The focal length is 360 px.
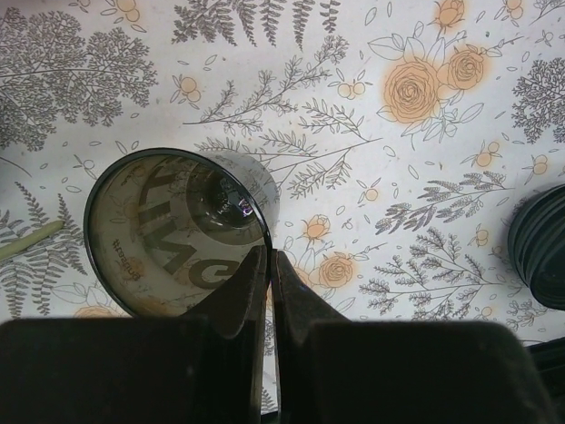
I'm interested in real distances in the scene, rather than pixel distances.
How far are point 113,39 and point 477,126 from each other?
25.7 centimetres

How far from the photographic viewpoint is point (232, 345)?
0.160 ft

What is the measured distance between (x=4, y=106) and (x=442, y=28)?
29.4cm

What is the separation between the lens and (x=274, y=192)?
0.251 m

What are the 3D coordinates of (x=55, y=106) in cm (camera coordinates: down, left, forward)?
(-6.9, 14.8, 22.6)

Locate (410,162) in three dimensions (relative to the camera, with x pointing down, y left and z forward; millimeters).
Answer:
(-36, -93, 263)

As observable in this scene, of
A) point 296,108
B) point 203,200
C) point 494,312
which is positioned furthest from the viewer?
point 494,312

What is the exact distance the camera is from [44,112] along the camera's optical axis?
22.6 cm

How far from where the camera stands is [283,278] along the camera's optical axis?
0.351 ft

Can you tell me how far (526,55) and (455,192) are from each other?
0.106 metres

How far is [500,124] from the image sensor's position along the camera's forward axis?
26.5cm

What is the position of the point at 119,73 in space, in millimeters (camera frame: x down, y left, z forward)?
(-90, 105, 226)

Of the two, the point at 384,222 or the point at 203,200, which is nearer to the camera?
the point at 203,200

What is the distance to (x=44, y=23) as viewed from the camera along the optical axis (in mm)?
214

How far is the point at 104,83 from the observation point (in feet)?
0.743

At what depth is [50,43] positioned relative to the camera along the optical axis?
217 mm

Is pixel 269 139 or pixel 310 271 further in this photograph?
pixel 310 271

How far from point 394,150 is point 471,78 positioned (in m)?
0.073

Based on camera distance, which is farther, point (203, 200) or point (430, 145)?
point (430, 145)

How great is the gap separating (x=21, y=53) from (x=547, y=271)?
0.386m

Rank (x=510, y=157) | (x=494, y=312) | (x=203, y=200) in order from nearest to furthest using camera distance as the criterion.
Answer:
(x=203, y=200), (x=510, y=157), (x=494, y=312)

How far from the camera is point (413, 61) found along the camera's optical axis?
0.247 metres
